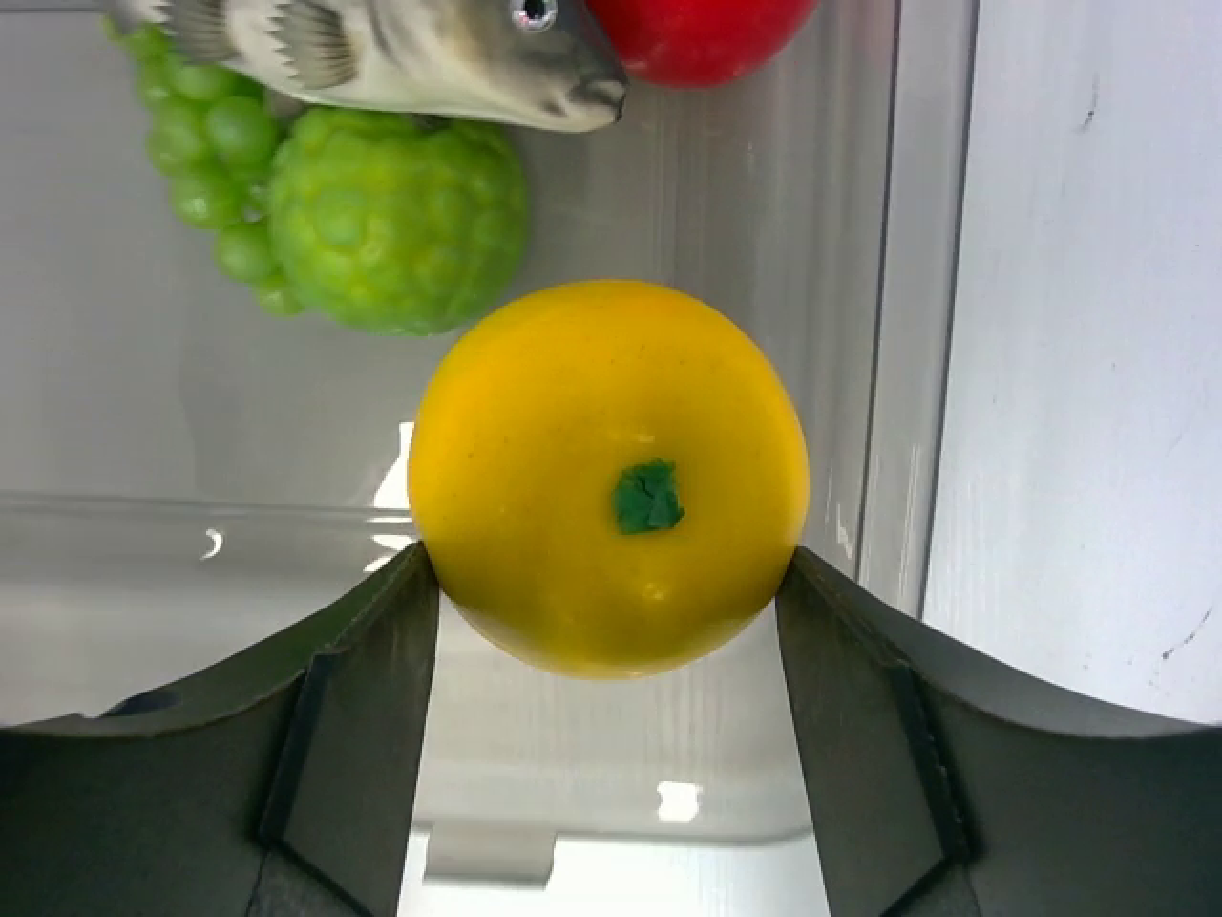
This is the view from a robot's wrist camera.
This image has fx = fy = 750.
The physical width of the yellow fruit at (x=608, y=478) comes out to 6.9 centimetres.
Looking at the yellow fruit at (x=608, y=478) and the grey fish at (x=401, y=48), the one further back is the grey fish.
